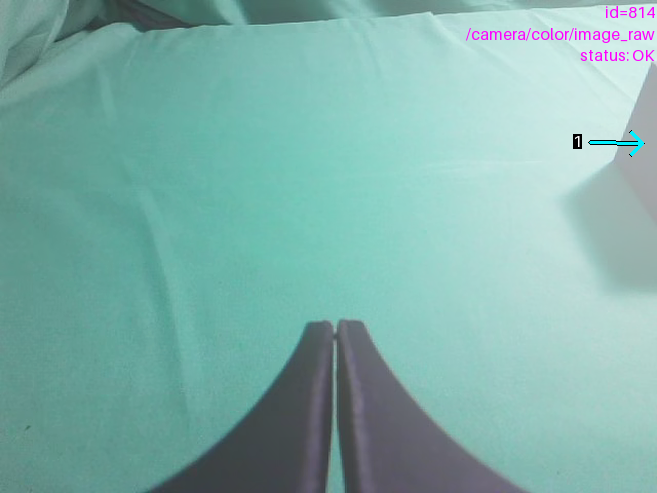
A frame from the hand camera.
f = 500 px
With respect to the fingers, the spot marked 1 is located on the right.
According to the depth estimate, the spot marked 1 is 35.2 cm from the camera.
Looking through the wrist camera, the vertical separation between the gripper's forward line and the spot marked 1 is 0.2 cm up.
